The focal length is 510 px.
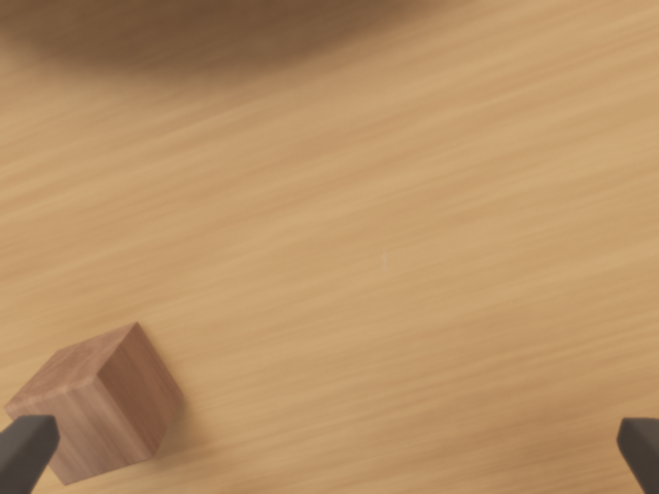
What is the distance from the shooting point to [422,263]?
0.401 ft

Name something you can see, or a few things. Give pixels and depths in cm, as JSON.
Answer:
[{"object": "block", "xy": [102, 402], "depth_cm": 11.0}]

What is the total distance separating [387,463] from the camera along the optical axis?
14.6 centimetres

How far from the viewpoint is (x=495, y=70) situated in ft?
0.345

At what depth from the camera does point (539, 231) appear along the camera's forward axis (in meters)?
0.118

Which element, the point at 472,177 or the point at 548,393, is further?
the point at 548,393

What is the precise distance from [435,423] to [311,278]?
0.055 m

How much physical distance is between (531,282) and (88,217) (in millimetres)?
108

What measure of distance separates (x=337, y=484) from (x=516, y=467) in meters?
0.052

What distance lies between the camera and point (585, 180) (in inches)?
4.45

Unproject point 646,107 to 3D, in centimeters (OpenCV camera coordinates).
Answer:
(6.7, -2.9, 10.7)

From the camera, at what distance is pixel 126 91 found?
0.360 feet

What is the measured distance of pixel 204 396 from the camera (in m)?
0.140

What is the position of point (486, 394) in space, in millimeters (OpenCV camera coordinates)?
(42, 39, 136)

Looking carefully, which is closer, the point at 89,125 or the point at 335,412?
the point at 89,125

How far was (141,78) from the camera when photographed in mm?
109

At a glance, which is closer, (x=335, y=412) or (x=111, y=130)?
(x=111, y=130)

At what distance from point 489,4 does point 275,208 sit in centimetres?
6.2
